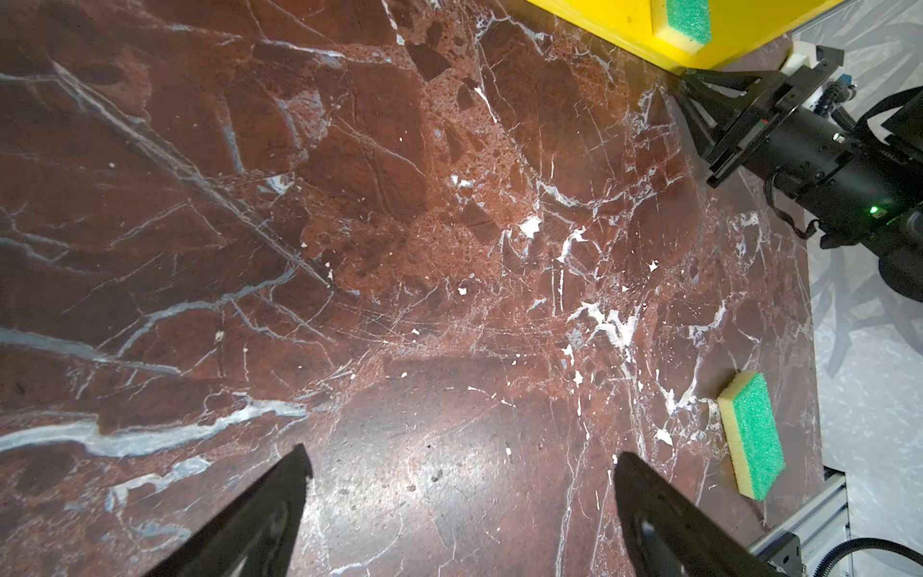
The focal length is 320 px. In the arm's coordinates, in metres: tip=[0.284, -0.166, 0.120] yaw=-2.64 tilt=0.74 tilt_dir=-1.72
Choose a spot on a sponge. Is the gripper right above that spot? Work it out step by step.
Sponge: at (748, 419)
Spot straight below the gripper: (369, 395)
Offset right in the picture ≈ 0.409 m
Offset up in the picture ≈ -0.063 m
Picture right, in the arm's axes = (cos(yaw), sin(yaw)) = (cos(-2.64), sin(-2.64)) = (-0.877, -0.481)
Picture up, in the arm's axes = (-sin(yaw), cos(yaw)) = (0.481, -0.877)
Move = offset right * picture right + offset up * picture up = 0.409 * (-0.877, -0.481) + (-0.063) * (0.481, -0.877) = (-0.389, -0.141) m
New position = tip + move = (0.284, -0.166) + (-0.389, -0.141) = (-0.105, -0.307) m
Distance to move = sqrt((-0.389)^2 + (-0.141)^2) = 0.414 m
Lined up (within 0.02 m)? 0.414 >= 0.02, so no
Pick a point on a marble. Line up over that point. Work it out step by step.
Marble: at (370, 231)
Spot straight below the gripper: (369, 395)
Offset right in the picture ≈ -0.002 m
Offset up in the picture ≈ 0.091 m
Picture right, in the arm's axes = (cos(yaw), sin(yaw)) = (cos(-2.64), sin(-2.64)) = (-0.877, -0.481)
Picture up, in the arm's axes = (-sin(yaw), cos(yaw)) = (0.481, -0.877)
Move = offset right * picture right + offset up * picture up = -0.002 * (-0.877, -0.481) + 0.091 * (0.481, -0.877) = (0.046, -0.079) m
New position = tip + move = (0.284, -0.166) + (0.046, -0.079) = (0.330, -0.245) m
Distance to move = sqrt(0.046^2 + (-0.079)^2) = 0.091 m
Lined up before the move (within 0.02 m)? 0.091 >= 0.02, so no
